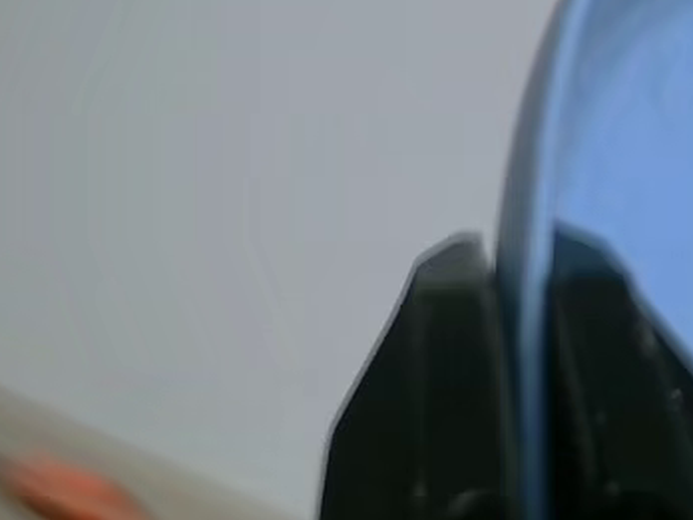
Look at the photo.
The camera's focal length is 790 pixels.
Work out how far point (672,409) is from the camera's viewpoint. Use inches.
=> 2.6 in.
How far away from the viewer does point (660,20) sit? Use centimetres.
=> 12.7 cm.
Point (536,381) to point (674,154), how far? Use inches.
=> 2.9 in.
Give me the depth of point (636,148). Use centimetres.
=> 12.3 cm.
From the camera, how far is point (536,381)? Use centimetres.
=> 7.3 cm.
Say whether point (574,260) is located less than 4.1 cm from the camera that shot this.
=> No.
